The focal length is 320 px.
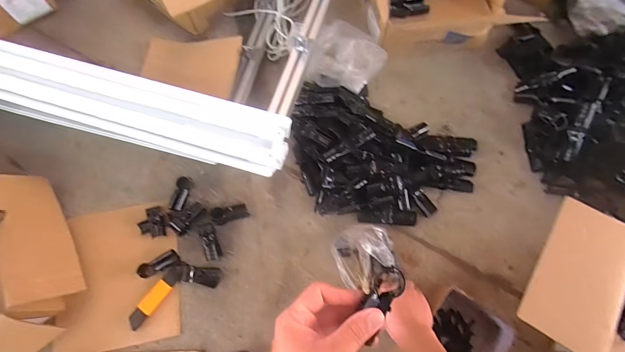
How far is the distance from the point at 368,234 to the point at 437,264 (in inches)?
6.42

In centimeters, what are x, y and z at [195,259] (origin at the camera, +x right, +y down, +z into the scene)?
(-25.9, 18.5, 70.0)

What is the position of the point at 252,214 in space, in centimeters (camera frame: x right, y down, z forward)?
(-14.1, 9.1, 74.0)

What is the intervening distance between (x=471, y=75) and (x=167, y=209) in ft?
2.90

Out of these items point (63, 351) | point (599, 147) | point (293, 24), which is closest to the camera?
point (63, 351)

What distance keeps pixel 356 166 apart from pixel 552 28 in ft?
2.89

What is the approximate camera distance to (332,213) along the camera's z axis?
28.41 inches

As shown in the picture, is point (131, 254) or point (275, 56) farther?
point (275, 56)

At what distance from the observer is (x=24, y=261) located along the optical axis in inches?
22.53

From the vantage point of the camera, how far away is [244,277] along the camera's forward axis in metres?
0.69

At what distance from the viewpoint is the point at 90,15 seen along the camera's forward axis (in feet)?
3.31

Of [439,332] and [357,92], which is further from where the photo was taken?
[357,92]

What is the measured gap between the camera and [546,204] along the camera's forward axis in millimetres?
747

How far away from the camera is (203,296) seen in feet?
2.21

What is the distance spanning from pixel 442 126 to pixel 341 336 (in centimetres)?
68.4

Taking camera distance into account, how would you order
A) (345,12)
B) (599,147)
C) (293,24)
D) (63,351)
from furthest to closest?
(345,12)
(293,24)
(599,147)
(63,351)

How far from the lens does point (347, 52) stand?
0.79 meters

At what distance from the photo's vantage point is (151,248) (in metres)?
0.69

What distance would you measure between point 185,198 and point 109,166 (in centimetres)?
22.8

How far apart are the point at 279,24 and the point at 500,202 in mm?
775

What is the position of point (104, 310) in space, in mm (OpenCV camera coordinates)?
(-423, 274, 642)

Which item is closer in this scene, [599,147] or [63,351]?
[63,351]

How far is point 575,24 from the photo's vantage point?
98.2 cm
